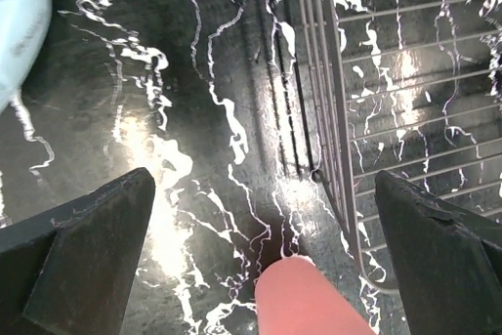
Q1. How far away is the pink cup at (307,321) from the hand's fingertips (cm)?
A1. 13.6

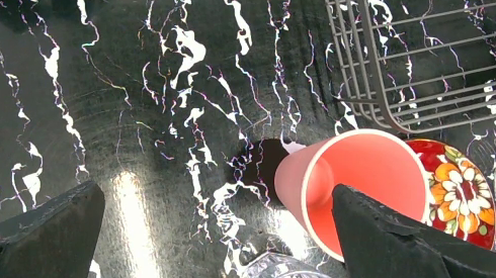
Q2. How far away is the plate at (462,206) from the hand's fingertips (cm)?
A2. 33.8

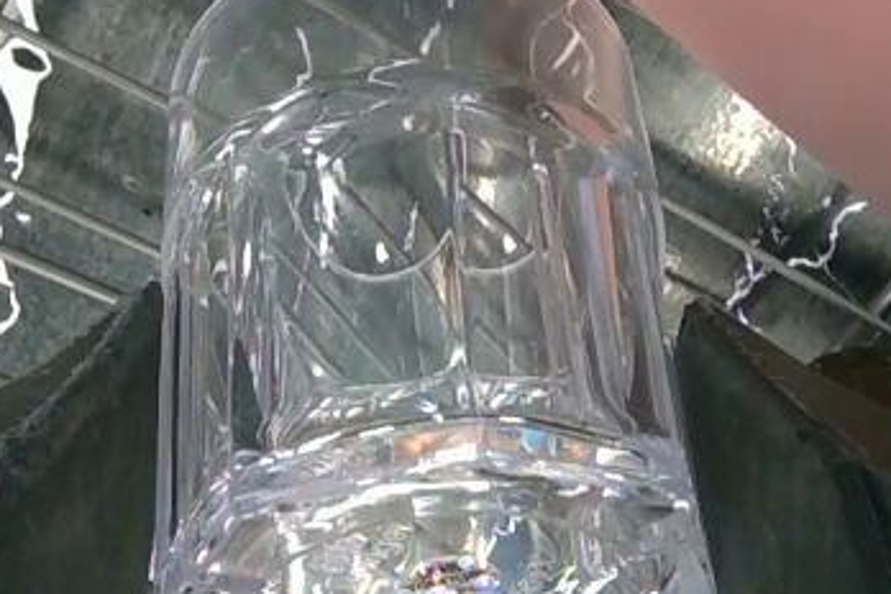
Q3. How far away is the dish rack at (6,32) from the hand's fingertips (cm)?
A3. 11.6

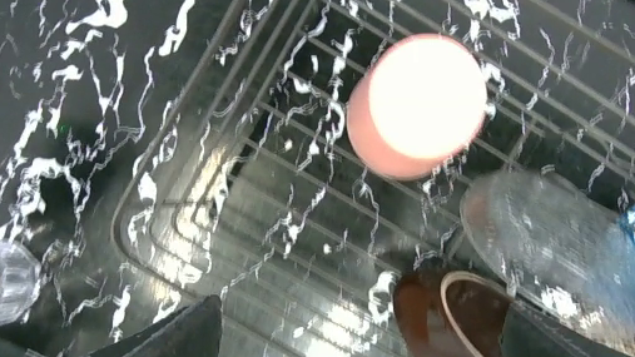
Q4. How far away is the dish rack at (251,206) from the hand's fingertips (cm)?
A4. 27.6

